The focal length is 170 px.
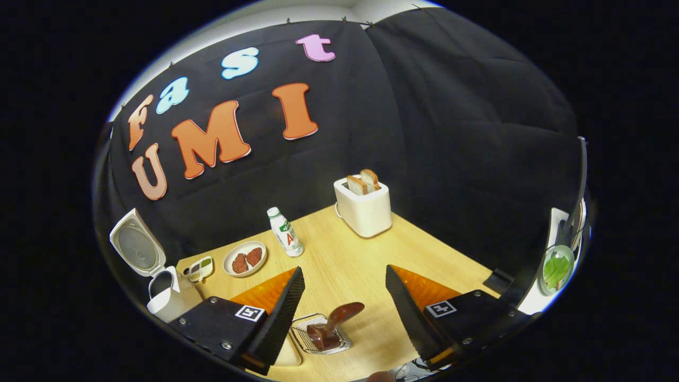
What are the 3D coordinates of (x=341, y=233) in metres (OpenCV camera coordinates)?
(0.002, 0.146, 0.553)

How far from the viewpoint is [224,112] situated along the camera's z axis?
1.668ft

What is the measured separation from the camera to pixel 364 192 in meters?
0.452

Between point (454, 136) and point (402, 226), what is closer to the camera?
point (402, 226)

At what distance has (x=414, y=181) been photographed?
2.914 ft

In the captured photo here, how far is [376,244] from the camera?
0.463 metres

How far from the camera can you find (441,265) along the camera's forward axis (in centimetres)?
32.3

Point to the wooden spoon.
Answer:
(334, 321)

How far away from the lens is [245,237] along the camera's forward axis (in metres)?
0.739

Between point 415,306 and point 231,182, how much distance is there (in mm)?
777

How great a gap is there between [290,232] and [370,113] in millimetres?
710

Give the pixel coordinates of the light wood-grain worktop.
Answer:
(350, 265)

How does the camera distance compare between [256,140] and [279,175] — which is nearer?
[256,140]

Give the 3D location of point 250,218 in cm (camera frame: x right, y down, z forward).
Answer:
(-42.9, 12.5, 71.7)

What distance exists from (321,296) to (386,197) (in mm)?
335

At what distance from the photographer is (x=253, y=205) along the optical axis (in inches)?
27.64

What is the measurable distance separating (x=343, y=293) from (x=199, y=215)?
0.765m

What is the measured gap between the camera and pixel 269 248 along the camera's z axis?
565mm
